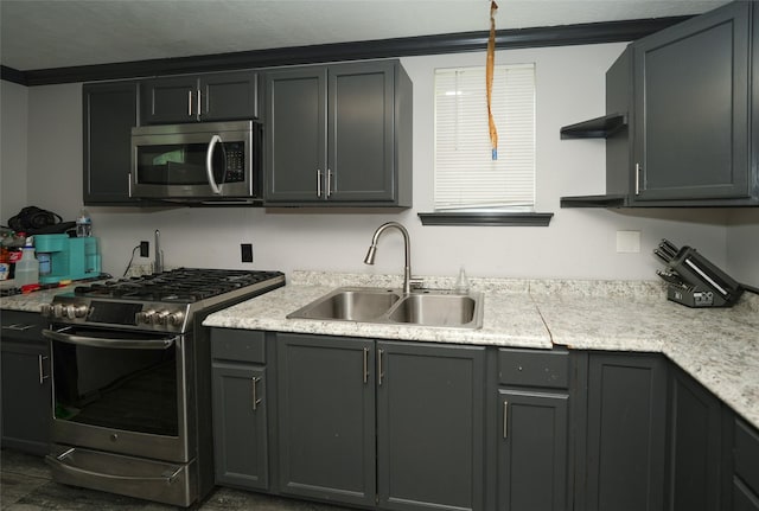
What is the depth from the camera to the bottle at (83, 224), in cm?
280.5
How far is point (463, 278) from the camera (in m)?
2.234
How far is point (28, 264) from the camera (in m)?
2.418
